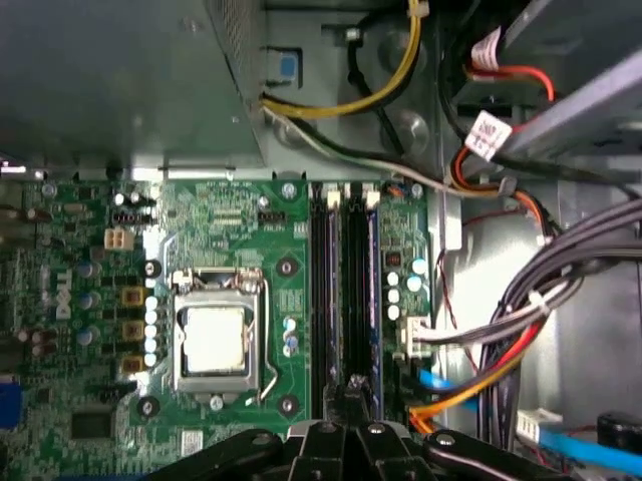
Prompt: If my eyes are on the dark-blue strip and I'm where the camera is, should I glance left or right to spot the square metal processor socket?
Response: Left.

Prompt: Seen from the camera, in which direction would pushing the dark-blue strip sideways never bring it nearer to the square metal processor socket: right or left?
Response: Right.

